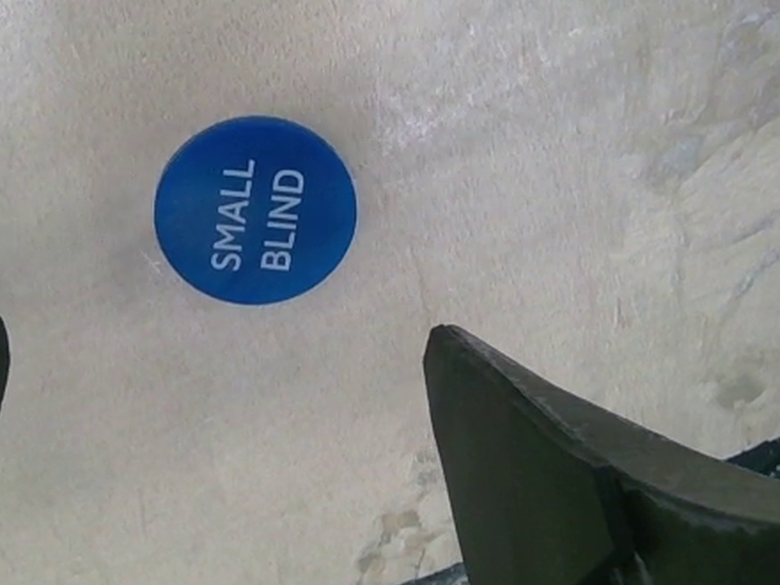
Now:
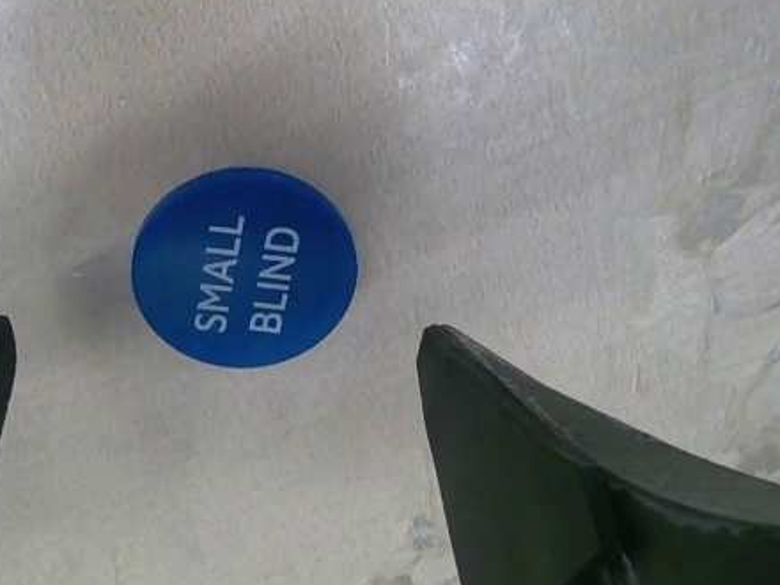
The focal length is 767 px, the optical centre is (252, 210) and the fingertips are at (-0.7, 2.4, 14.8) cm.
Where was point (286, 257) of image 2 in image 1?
[293, 197]
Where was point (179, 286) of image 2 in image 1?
[197, 227]
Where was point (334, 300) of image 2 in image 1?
[336, 238]
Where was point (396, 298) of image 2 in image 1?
[393, 237]
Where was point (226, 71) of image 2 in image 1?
[234, 29]
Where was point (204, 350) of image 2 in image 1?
[221, 288]
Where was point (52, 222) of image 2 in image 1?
[82, 171]
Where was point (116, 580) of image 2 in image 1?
[142, 519]
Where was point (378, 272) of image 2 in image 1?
[376, 212]
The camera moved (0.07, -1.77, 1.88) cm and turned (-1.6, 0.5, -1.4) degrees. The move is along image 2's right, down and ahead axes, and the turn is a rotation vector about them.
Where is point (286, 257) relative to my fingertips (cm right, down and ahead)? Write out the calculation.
Same point in image 1: (293, 197)
Lens distortion: small
With the camera's turn undone = (293, 197) rotated by (1.6, -0.5, 1.4) degrees = (287, 176)
Disparity in y = 176 − 257 = -81 px
Pixels from centre = 176 − 210 = -34 px
Depth = (focal length × move down − pixels from centre × move ahead) / disparity = (767 × (-1.77) − (-34) × 1.88) / (-81) = (-1357.59 − (-63.92)) / (-81) = -1293.67 / (-81) = 16.0 cm
Right of the camera = (x − centre x) × depth / focal length = (286 − 252) × 16.0 / 767 = 0.7 cm
Down from the camera = (y − centre y) × depth / focal length = (257 − 210) × 16.0 / 767 = 1.0 cm
From the fingertips = (right, down, depth) − fingertips = (0.7, 1.0, 16.0) − (-0.7, 2.4, 14.8) = (1.4, -1.4, 1.2) cm
Would closing now pinch that exact spot? no
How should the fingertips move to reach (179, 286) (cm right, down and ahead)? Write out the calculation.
Same point in image 1: (197, 227)
Lens distortion: small
With the camera's turn undone = (197, 227) rotated by (1.6, -0.5, 1.4) degrees = (190, 204)
Disparity in y = 204 − 286 = -82 px
Pixels from centre = 204 − 210 = -6 px
Depth = (focal length × move down − pixels from centre × move ahead) / disparity = (767 × (-1.77) − (-6) × 1.88) / (-82) = (-1357.59 − (-11.28)) / (-82) = -1346.31 / (-82) = 16.4 cm
Right of the camera = (x − centre x) × depth / focal length = (179 − 252) × 16.4 / 767 = -1.6 cm
Down from the camera = (y − centre y) × depth / focal length = (286 − 210) × 16.4 / 767 = 1.6 cm
From the fingertips = (right, down, depth) − fingertips = (-1.6, 1.6, 16.4) − (-0.7, 2.4, 14.8) = (-0.9, -0.8, 1.6) cm
Would closing now pinch that exact spot? no
